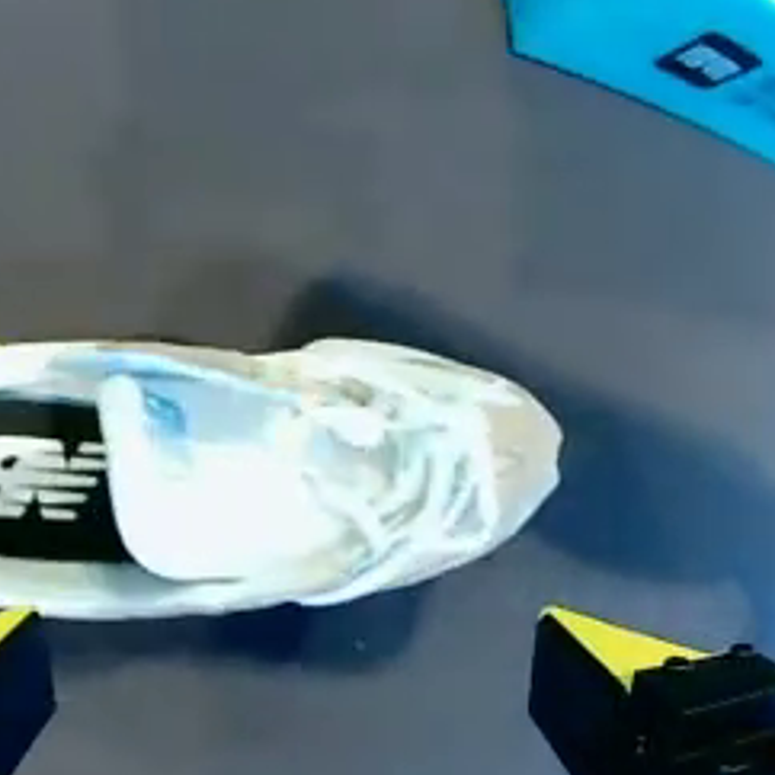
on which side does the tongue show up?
left
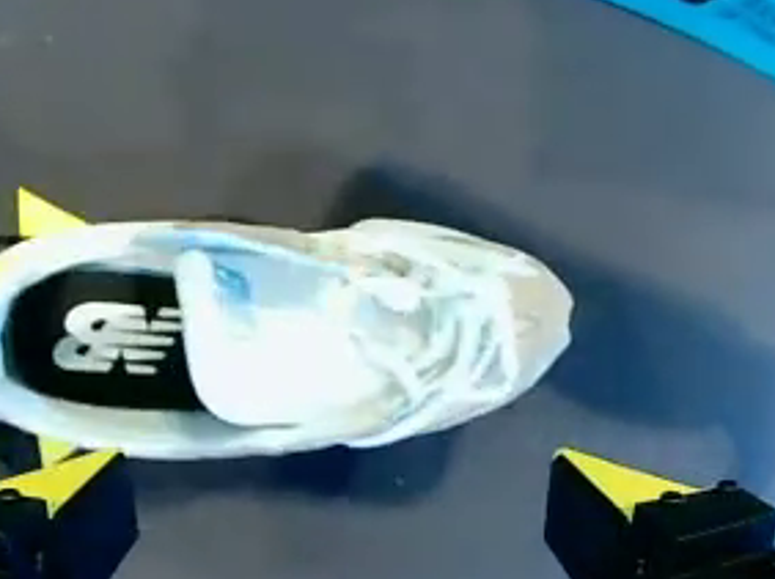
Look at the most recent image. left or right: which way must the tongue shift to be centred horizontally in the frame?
right
